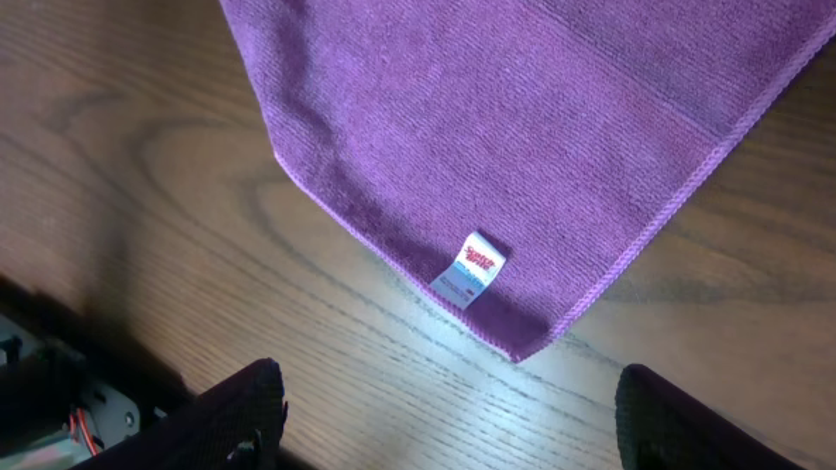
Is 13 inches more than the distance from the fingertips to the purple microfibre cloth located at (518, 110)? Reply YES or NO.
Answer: YES.
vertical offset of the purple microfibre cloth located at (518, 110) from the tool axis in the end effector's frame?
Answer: Up: 1.4 inches.
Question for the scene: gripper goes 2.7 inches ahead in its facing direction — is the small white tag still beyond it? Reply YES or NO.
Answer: YES.
